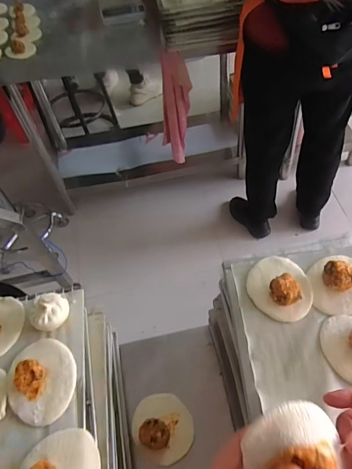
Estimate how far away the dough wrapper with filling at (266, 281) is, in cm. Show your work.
Opposite edges: (245, 288), (312, 288)
Real size ~ 9.4 cm
Size in pixels = 312 - 245 = 67 px
Focal length ~ 380 px
Depth = focal length * real size / size in pixels = 380 * 9.4 / 67 = 53.3 cm
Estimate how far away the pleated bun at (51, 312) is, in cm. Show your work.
Opposite edges: (29, 312), (69, 312)
Real size ~ 5.9 cm
Size in pixels = 69 - 29 = 40 px
Depth = focal length * real size / size in pixels = 380 * 5.9 / 40 = 56.0 cm
